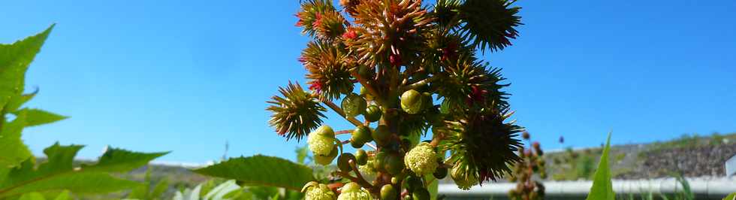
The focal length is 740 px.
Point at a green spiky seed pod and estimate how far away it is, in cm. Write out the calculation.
Position in the image: (295, 112)
Opposite edges: (267, 101), (321, 120)
Apparent size = sqrt((321 - 267)^2 + (120 - 101)^2) = 57 px
Physical size: about 2.1 cm
Depth = focal length * physical size / apparent size = 740 * 2.1 / 57 = 27.3 cm
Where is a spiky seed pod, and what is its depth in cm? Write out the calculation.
Position in the image: (482, 143)
Opposite edges: (441, 142), (520, 146)
Apparent size = sqrt((520 - 441)^2 + (146 - 142)^2) = 79 px
Physical size: about 2.6 cm
Depth = focal length * physical size / apparent size = 740 * 2.6 / 79 = 24.4 cm
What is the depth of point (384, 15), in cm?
24.3
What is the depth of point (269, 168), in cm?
26.1
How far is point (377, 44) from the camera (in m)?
0.24
